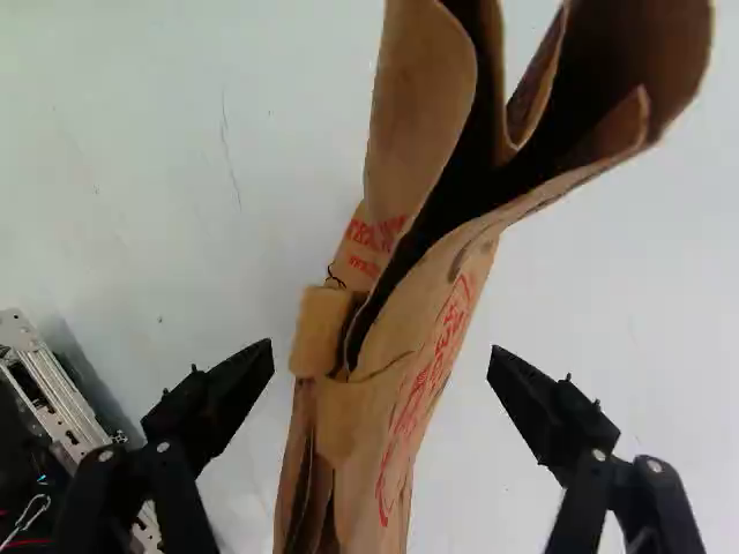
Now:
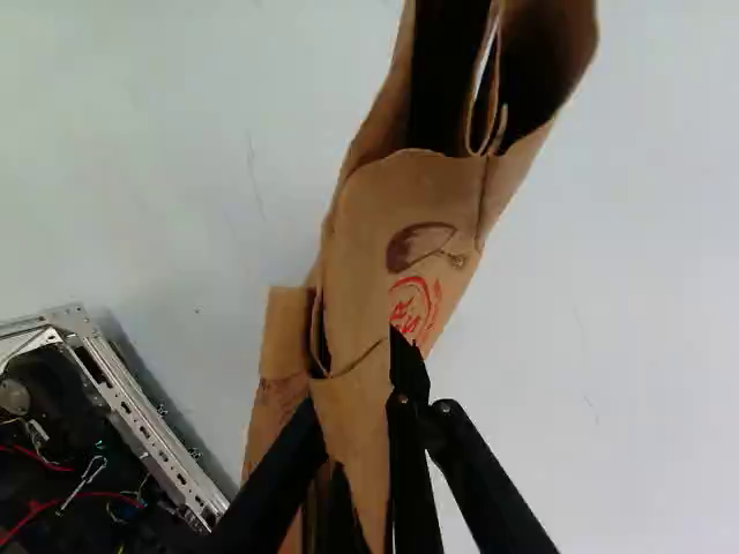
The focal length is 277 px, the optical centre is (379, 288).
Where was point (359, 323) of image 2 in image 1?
moved
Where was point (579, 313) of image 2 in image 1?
[635, 335]
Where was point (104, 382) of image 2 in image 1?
[45, 406]
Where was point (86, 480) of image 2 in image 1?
[20, 527]
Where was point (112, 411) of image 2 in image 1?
[54, 442]
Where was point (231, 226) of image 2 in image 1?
[200, 217]
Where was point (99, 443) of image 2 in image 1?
[42, 479]
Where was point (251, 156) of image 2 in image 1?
[225, 129]
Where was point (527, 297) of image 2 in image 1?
[571, 313]
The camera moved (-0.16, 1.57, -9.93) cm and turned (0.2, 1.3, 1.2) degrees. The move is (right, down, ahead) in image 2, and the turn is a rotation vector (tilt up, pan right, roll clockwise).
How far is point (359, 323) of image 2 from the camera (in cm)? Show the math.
Same point in image 1: it moved, so can't triangulate
Depth by eye ≈ 9.7 cm
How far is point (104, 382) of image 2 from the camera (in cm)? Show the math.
Same point in image 1: (45, 406)
Lens distortion: too large to triangulate
Depth by eye ≈ 43.1 cm
